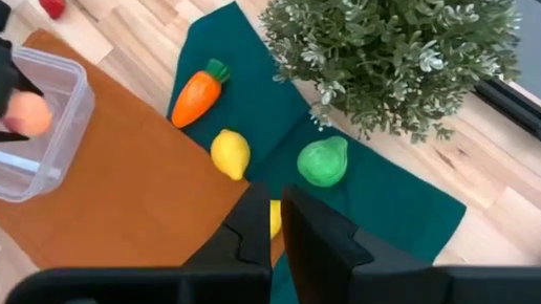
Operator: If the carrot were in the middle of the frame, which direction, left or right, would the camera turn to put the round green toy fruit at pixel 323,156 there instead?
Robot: right
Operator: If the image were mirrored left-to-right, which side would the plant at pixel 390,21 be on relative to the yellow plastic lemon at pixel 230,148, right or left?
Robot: left
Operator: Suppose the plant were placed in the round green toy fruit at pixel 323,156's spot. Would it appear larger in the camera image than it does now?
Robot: no
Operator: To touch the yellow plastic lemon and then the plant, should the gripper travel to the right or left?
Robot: right
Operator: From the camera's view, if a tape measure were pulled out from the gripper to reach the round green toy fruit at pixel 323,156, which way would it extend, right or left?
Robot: right
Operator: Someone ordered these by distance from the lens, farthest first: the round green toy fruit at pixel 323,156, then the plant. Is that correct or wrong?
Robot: correct
